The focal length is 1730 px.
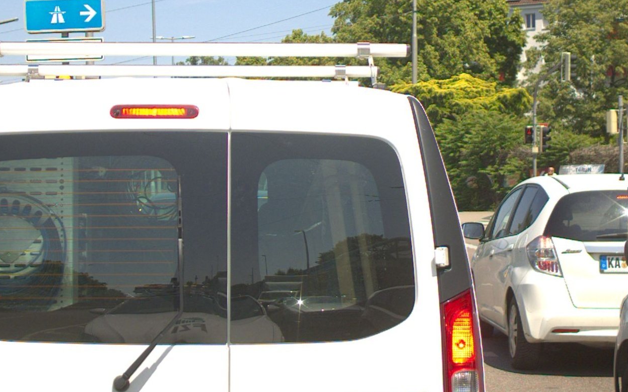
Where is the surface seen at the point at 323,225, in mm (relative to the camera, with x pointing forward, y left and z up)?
(4955, -28, -84)

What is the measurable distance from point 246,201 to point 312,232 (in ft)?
2.57

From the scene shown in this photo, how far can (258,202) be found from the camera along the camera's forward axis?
443 centimetres

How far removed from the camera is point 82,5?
2611cm

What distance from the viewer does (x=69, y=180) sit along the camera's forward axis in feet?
15.7

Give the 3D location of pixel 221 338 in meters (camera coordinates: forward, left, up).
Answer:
(4.33, 0.23, -0.36)

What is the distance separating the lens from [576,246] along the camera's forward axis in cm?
1289

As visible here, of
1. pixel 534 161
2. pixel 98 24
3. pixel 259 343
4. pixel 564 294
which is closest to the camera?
pixel 259 343

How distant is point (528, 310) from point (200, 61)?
8947 mm

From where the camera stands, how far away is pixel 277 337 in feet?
14.5

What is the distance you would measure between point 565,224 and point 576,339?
86 centimetres

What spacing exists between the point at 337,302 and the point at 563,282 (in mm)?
8031

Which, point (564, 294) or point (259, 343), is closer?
point (259, 343)

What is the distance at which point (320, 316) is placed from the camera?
538 centimetres

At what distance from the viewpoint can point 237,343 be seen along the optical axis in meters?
4.40

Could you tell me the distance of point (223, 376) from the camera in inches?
171

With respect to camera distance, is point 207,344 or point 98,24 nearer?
point 207,344

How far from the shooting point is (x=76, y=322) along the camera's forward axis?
456cm

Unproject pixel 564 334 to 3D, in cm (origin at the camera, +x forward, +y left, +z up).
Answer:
(1290, -186, -103)

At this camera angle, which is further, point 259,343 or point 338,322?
point 338,322

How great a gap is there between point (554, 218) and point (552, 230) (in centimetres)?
9

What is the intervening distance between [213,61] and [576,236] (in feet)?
28.9

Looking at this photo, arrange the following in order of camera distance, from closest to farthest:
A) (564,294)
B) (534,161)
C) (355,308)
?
1. (355,308)
2. (564,294)
3. (534,161)
